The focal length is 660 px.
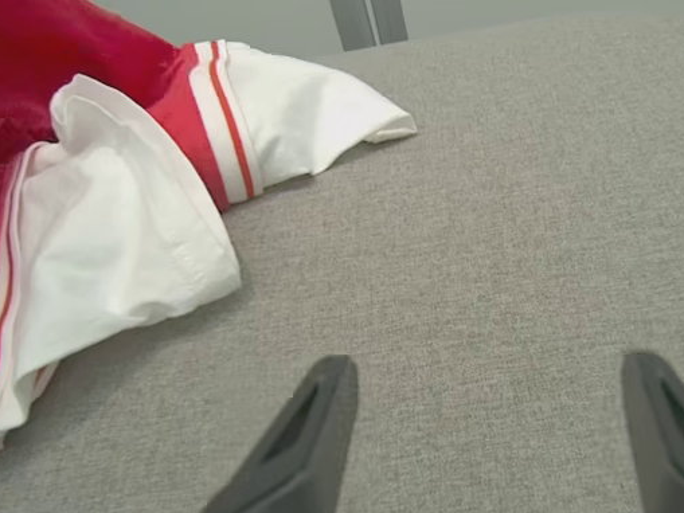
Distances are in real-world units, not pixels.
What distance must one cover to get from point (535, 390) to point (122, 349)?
15.9 centimetres

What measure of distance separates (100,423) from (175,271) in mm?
60

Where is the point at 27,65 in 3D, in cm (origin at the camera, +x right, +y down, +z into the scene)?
(-13.4, -8.2, 32.3)

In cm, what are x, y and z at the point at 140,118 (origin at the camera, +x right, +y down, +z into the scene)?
(-8.0, -5.5, 29.6)

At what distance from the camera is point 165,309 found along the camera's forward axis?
258mm

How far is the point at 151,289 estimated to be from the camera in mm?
257

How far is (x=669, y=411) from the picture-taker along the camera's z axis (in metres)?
0.083

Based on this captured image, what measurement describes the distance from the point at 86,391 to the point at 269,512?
7.91 inches

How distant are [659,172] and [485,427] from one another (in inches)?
5.78

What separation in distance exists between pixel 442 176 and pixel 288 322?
103 mm

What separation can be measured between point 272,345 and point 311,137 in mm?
125

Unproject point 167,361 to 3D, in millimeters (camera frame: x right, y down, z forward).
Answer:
(-64, 40, 260)

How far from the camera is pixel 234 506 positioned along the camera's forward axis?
0.079 meters

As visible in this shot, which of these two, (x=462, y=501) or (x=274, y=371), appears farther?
(x=274, y=371)

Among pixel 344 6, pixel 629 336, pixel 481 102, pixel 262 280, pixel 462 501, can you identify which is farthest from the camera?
pixel 344 6

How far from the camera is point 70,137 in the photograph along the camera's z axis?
298 mm

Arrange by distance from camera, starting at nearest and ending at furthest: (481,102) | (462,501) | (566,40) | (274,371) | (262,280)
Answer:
(462,501) < (274,371) < (262,280) < (481,102) < (566,40)

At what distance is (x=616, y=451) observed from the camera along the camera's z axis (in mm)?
185

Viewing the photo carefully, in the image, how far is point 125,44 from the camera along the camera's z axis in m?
0.332

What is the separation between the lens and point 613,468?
18.2 cm

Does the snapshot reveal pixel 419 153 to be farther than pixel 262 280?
Yes

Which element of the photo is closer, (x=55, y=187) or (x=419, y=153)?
(x=55, y=187)

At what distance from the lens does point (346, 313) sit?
25.4 centimetres
